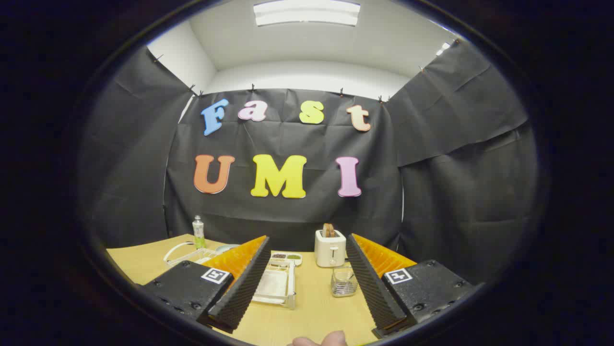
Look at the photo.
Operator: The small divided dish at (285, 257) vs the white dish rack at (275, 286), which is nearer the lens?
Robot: the white dish rack
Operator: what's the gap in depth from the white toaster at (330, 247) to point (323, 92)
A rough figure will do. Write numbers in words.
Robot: fifty-six centimetres
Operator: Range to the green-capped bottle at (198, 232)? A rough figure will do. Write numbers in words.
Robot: fifty-seven centimetres
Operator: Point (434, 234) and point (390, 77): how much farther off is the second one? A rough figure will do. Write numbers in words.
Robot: sixty-four centimetres
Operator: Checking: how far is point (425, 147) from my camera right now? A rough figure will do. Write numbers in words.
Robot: seventy-five centimetres
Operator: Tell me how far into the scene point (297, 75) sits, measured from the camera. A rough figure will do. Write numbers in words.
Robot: one hundred twenty-four centimetres
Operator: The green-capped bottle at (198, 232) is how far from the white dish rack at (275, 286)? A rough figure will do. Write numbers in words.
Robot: fifty centimetres
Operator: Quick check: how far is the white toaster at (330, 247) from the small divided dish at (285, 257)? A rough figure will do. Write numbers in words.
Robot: twenty-six centimetres
